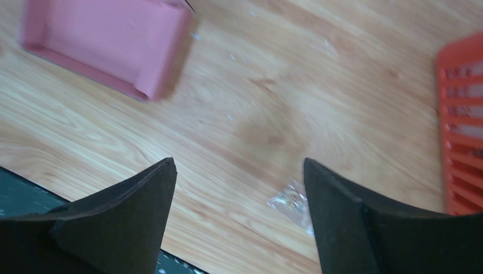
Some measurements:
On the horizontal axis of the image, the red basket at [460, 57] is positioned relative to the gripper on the right.
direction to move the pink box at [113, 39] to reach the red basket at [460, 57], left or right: right
